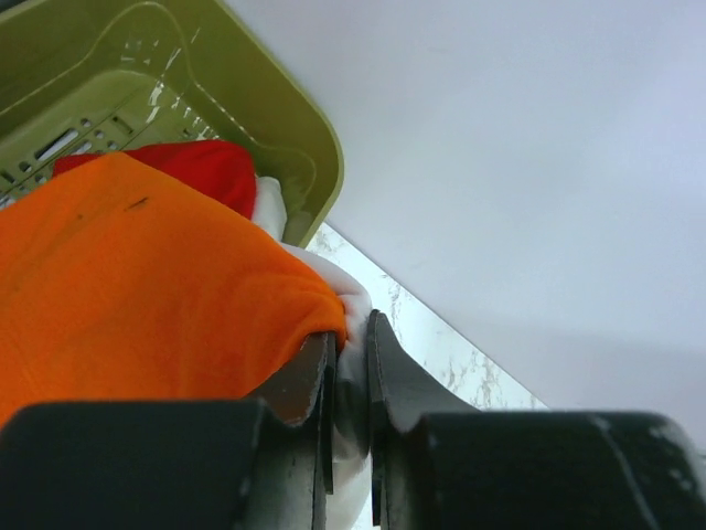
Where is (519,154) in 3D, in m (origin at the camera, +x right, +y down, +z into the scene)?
(0.161, -0.113, 0.434)

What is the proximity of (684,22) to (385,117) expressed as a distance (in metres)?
0.255

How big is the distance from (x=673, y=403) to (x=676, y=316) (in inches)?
11.08

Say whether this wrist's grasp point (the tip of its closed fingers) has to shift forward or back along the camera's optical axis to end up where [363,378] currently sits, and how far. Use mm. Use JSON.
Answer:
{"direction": "back", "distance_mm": 43}

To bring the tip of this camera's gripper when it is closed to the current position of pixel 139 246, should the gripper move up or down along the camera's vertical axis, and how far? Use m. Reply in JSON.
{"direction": "up", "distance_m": 0.026}

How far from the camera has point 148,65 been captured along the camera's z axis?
469 mm

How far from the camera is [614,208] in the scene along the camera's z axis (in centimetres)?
44.6

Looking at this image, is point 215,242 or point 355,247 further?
point 355,247

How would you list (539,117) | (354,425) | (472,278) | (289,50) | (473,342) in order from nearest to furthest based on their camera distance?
(354,425), (539,117), (289,50), (472,278), (473,342)

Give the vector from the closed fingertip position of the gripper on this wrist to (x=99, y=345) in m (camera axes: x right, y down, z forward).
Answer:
(-0.090, 0.009, 0.003)

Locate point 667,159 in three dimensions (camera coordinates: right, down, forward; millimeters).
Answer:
(276, -96, 382)

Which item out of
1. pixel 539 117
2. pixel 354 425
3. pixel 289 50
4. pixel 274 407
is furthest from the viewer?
pixel 289 50

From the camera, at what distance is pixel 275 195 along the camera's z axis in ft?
1.653

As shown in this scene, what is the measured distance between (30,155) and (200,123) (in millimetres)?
173

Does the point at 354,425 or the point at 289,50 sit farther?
the point at 289,50

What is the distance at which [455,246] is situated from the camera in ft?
1.952

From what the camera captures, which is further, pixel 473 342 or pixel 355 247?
pixel 473 342

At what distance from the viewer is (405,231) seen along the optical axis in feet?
1.990

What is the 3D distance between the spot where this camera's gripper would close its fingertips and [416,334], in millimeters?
592

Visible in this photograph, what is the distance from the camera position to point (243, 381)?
0.466 ft

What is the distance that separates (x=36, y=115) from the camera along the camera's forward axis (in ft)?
1.355

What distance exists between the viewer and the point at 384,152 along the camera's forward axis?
50.1 cm

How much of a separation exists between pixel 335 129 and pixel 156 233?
0.370m

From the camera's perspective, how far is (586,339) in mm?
668

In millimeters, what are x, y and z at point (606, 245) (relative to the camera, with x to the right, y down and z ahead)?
(284, -24, 493)

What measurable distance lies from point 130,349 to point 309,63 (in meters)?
0.371

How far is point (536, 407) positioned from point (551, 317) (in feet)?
1.120
